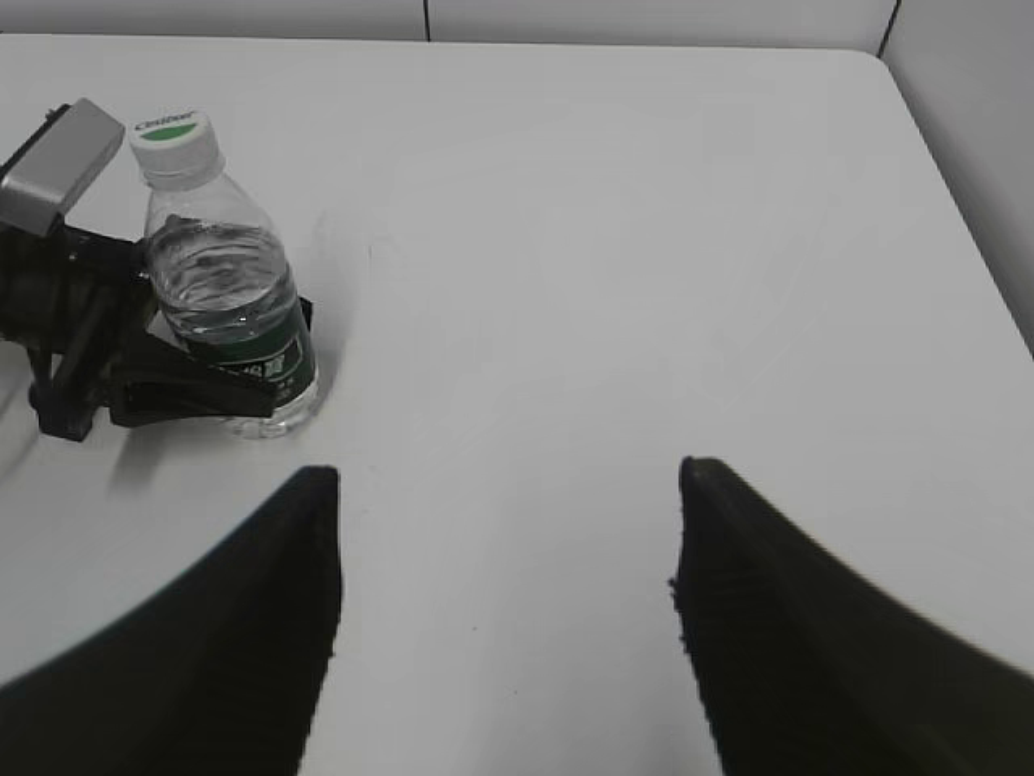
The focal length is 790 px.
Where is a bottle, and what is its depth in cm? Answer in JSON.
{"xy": [217, 262], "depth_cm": 33.5}
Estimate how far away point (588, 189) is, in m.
0.552
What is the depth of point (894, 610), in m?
0.080
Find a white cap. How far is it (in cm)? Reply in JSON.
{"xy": [173, 146], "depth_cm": 29.9}
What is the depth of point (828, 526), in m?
0.385
